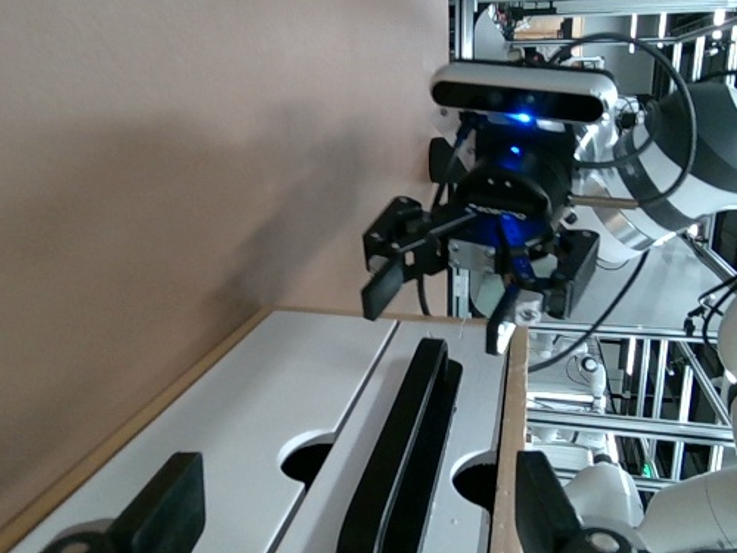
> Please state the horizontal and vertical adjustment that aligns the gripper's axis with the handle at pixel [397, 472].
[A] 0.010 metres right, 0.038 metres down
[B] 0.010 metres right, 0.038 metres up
[A] 0.010 metres right, 0.038 metres down
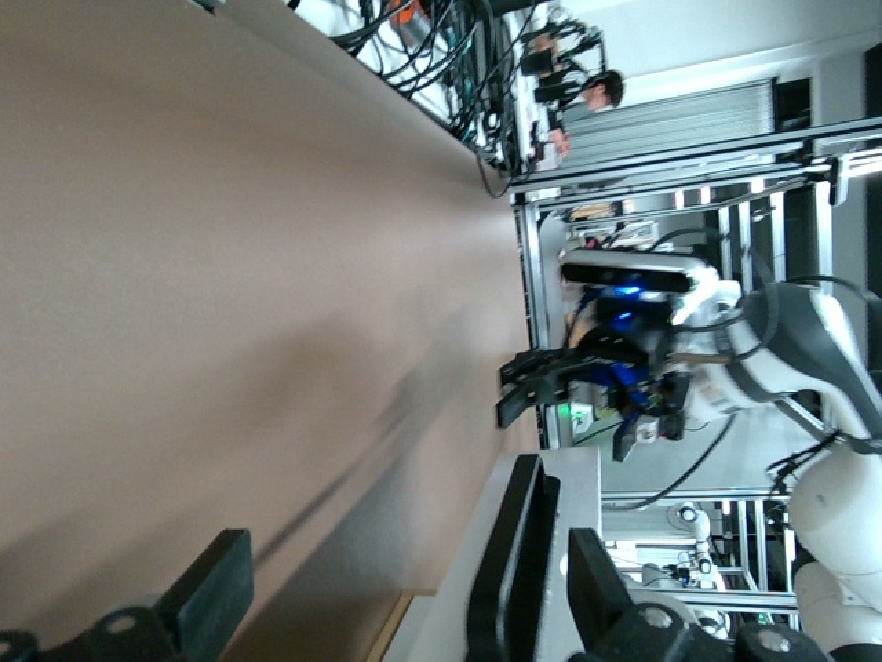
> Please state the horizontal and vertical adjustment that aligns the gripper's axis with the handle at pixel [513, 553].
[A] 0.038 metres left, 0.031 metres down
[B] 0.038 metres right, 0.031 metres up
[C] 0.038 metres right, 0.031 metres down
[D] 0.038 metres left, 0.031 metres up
[C] 0.038 metres right, 0.031 metres down
